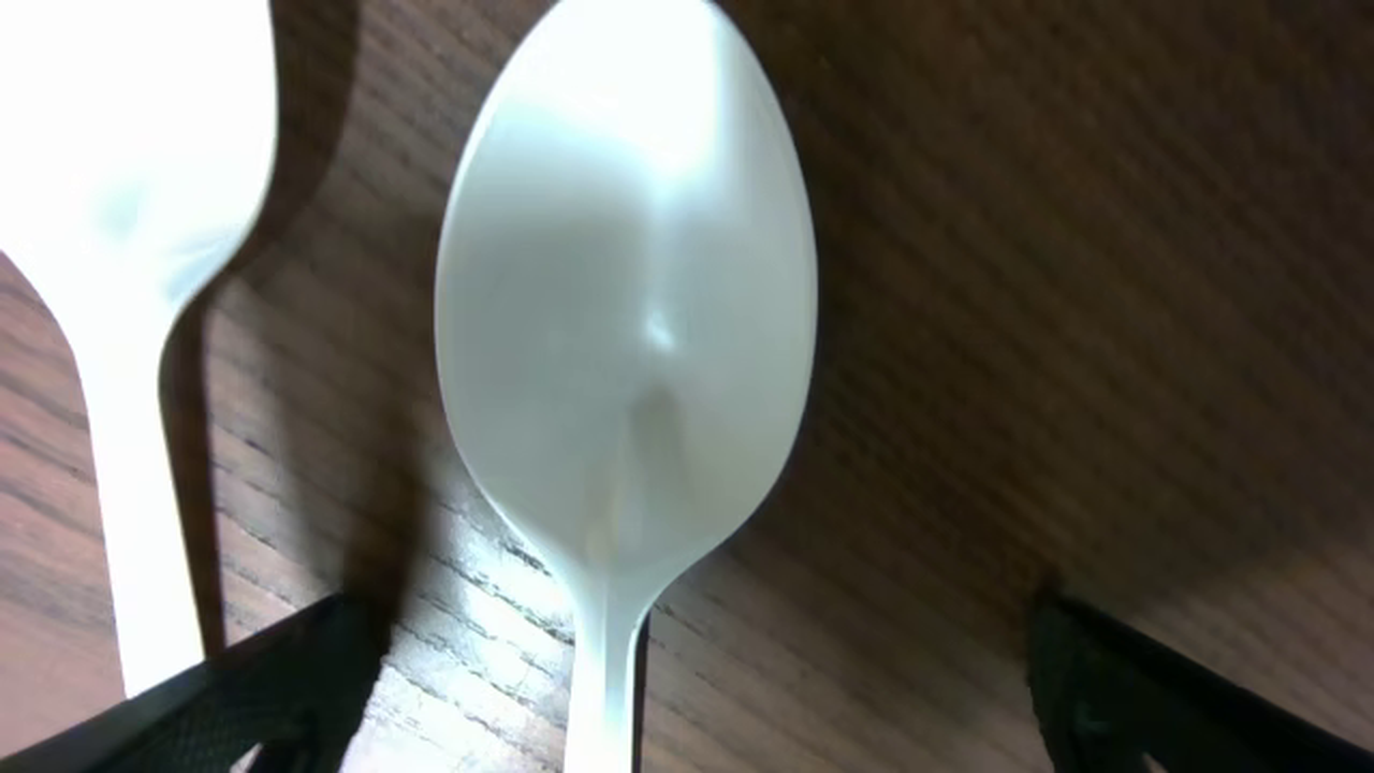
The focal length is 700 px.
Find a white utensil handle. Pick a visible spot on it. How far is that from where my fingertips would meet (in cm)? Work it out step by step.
Where the fingertips would meet: pixel (684, 633), depth ≈ 9.5 cm
White utensil handle: pixel (117, 363), depth ≈ 8.0 cm
Forward = object depth - fingertip depth = 8.0 - 9.5 = -1.5 cm
Right of the fingertips ≈ -6.6 cm
Down from the fingertips ≈ -3.6 cm
Distance = √(forward² + right² + down²) = √((-1.5)² + (-6.6)² + (-3.6)²) = 7.7 cm
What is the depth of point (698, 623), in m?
0.098
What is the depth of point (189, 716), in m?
0.063
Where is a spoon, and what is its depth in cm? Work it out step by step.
Pixel: (627, 282)
Opposite edges: (443, 386), (806, 386)
Size in pixels = 806 - 443 = 363 px
Physical size ≈ 4.3 cm
Depth = focal length · physical size / size in pixels = 700 · 4.3 / 363 = 8.3 cm
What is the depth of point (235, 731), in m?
0.069
